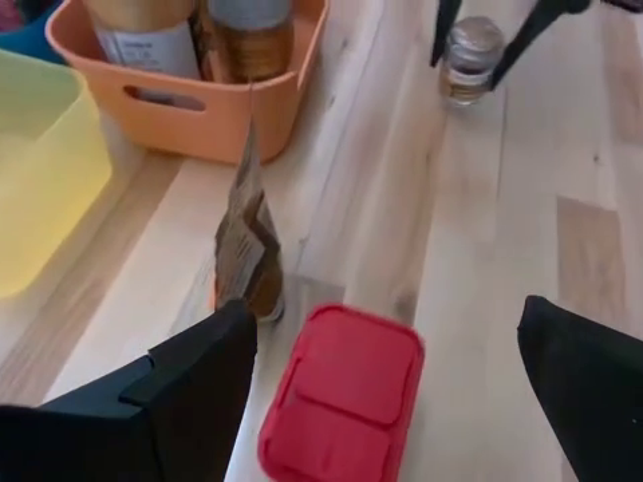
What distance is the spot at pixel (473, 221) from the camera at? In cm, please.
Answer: It's roughly 29.6 centimeters from the lens.
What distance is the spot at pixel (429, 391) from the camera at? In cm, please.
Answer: It's roughly 23.4 centimeters from the lens.
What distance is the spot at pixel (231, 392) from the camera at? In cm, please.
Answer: It's roughly 8.7 centimeters from the lens.
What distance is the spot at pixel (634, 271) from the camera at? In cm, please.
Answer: It's roughly 28.0 centimeters from the lens.
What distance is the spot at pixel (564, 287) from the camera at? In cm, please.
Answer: It's roughly 27.1 centimeters from the lens.
